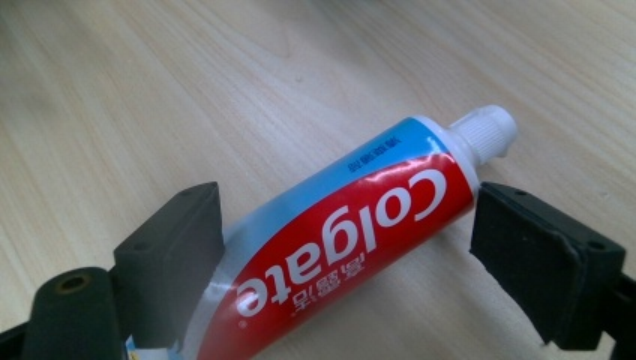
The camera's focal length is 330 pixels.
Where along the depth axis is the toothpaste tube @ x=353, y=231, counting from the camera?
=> ~3.8 in.
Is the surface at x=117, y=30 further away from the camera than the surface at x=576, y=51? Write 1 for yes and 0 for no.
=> 1
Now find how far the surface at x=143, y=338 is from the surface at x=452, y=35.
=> ~6.3 in.
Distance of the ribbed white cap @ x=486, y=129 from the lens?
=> ~4.4 in.
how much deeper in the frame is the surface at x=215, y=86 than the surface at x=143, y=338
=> ~3.7 in.
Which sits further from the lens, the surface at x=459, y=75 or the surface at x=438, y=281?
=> The surface at x=459, y=75.
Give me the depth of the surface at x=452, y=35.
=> ~5.8 in.
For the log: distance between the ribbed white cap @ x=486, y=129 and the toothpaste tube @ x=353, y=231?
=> ~2.4 in.
